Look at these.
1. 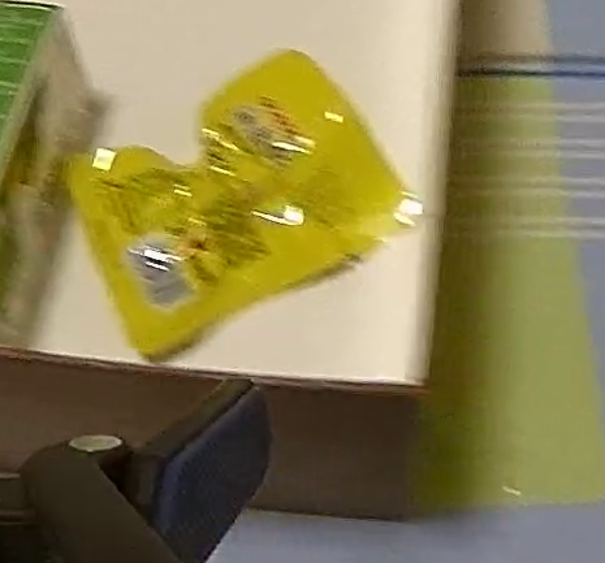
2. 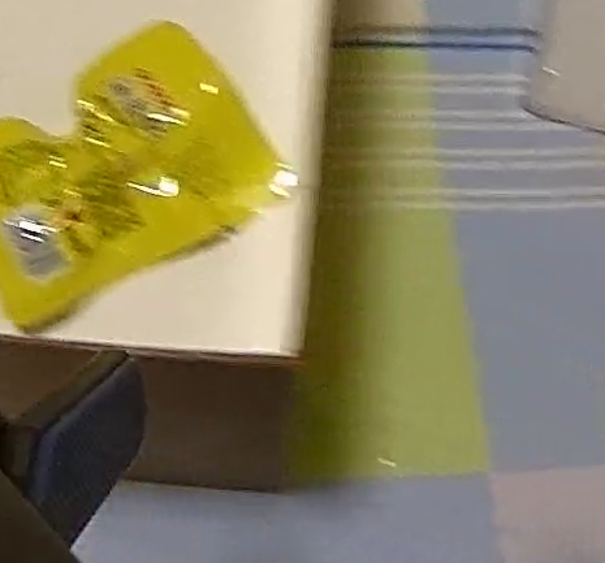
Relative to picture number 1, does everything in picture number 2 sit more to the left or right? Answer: left
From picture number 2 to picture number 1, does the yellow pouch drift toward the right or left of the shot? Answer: right
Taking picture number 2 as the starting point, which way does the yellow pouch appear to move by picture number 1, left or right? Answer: right
